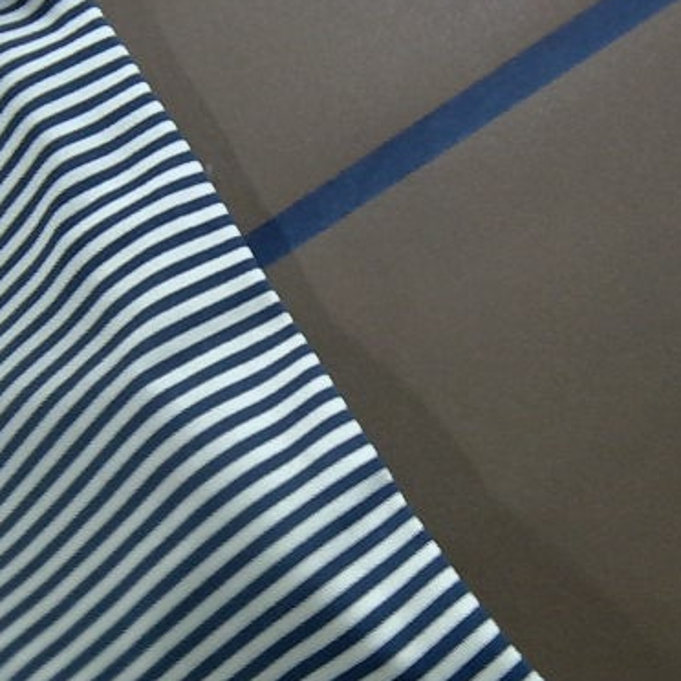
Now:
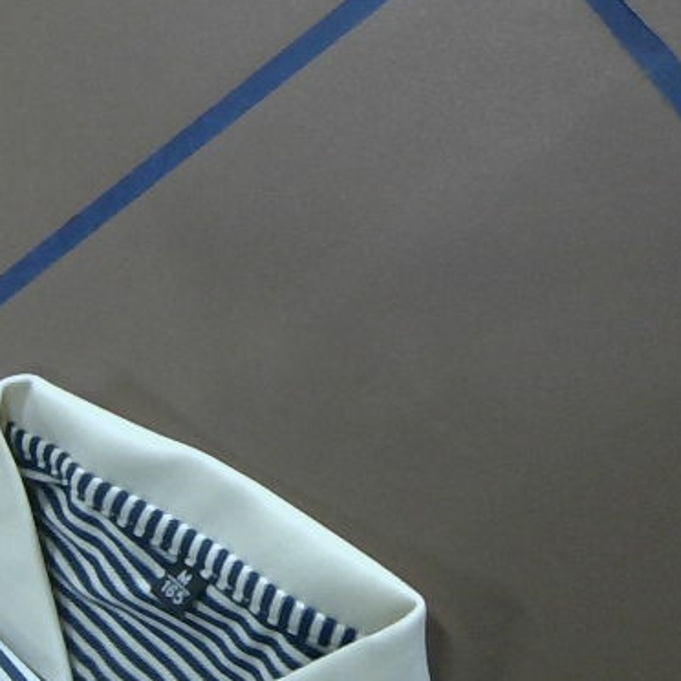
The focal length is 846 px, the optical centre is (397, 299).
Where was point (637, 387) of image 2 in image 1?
out of view
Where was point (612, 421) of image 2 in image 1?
out of view
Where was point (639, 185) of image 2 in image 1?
out of view
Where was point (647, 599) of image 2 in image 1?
out of view
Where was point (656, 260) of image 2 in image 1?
out of view
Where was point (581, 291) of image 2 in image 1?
out of view
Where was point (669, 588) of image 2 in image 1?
out of view
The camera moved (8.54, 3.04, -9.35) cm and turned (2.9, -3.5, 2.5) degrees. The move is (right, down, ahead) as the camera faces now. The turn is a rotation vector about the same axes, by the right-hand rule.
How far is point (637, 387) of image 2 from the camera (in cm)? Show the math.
Match in image 1: out of view, so can't triangulate
Depth by eye ≈ 24.0 cm
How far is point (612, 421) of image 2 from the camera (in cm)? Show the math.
Match in image 1: out of view, so can't triangulate
Depth by eye ≈ 24.0 cm
